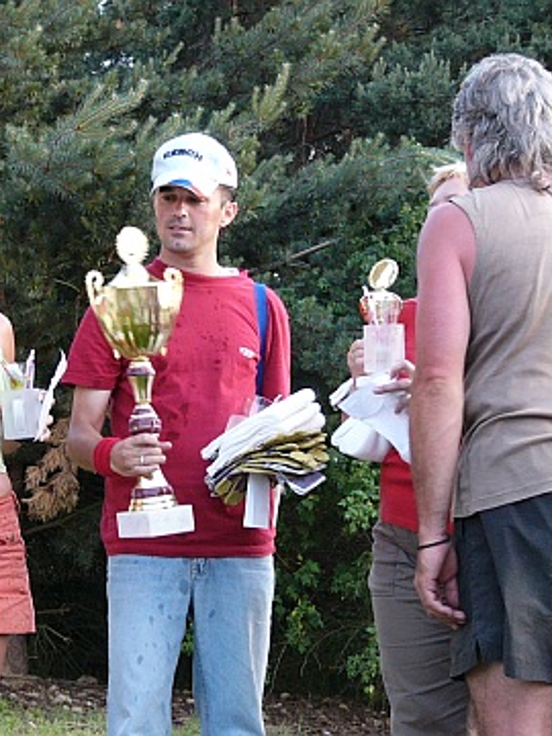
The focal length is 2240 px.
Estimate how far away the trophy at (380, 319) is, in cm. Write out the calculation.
Endpoints: (380, 260), (385, 376)
Real size ≈ 23.5 cm
Size in the image = √((385 − 380)² + (376 − 260)²) = 116 px
Depth = focal length × real size / size in the image = 2240 × 23.5 / 116 = 453.8 cm
